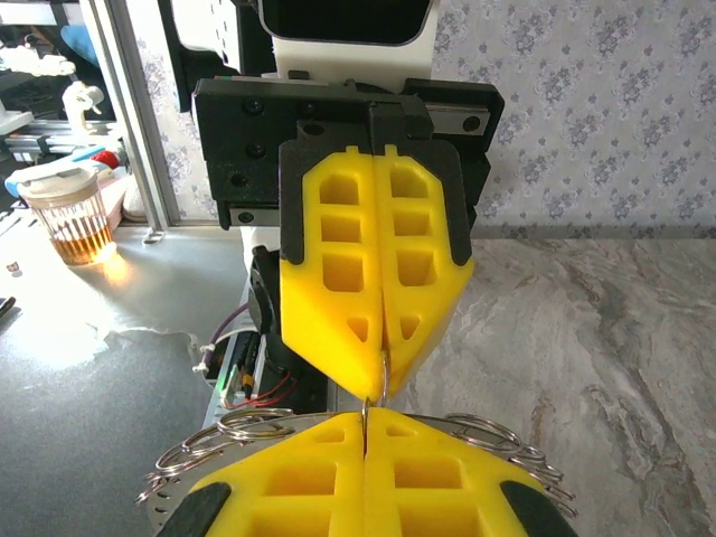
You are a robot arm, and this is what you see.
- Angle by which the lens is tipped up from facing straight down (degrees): 54 degrees
